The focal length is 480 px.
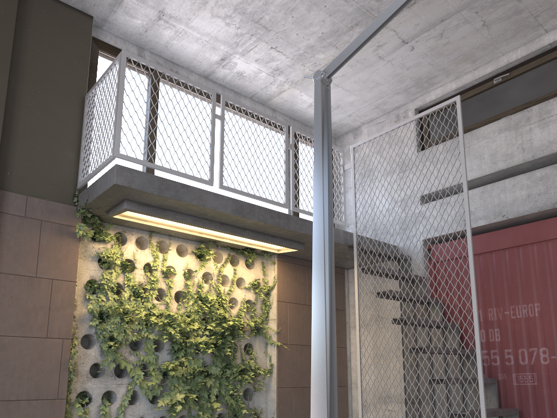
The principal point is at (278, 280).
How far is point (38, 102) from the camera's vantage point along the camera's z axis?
425 centimetres

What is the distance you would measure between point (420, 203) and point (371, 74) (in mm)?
1639

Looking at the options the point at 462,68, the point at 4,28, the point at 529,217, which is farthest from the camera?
the point at 462,68

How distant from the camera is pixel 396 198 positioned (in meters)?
6.15

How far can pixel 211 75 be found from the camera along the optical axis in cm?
566

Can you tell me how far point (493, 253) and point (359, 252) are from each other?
4.73ft

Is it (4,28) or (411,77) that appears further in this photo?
(411,77)

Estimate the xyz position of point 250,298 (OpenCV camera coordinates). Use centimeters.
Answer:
(-33, 21, 563)

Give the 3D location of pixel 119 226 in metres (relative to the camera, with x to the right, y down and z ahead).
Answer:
(-1.57, -0.53, 4.70)

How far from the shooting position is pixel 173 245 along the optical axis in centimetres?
507

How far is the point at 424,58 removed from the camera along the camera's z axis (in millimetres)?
5343

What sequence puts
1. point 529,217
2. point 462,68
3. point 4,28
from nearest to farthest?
point 4,28 → point 529,217 → point 462,68

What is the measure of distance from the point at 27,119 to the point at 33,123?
56mm

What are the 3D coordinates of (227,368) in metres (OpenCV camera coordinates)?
(-0.55, 0.95, 5.20)

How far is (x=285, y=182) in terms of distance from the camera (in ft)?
16.0

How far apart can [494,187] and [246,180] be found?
2.84 metres

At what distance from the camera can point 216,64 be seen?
17.9 ft

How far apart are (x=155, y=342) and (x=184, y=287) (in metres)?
0.64

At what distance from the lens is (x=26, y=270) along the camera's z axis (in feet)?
13.0

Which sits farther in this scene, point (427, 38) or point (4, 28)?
point (427, 38)

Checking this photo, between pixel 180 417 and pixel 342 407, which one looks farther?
pixel 342 407

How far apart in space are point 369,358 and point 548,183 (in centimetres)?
286

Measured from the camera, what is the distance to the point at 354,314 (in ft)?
21.1
